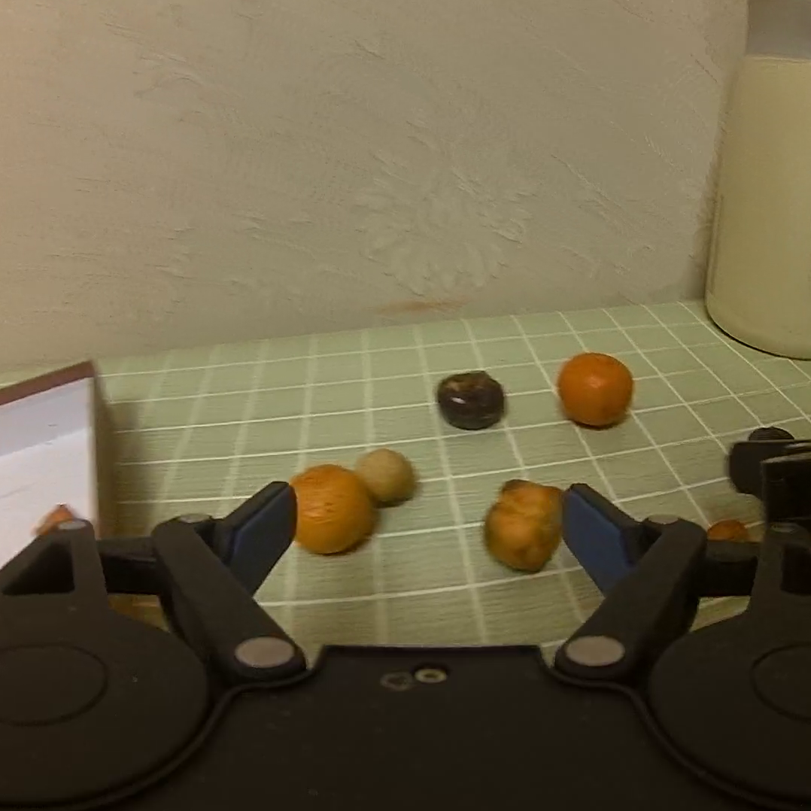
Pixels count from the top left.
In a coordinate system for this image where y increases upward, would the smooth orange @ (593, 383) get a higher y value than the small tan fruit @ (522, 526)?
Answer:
Yes.
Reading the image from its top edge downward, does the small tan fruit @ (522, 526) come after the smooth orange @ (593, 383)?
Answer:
Yes.
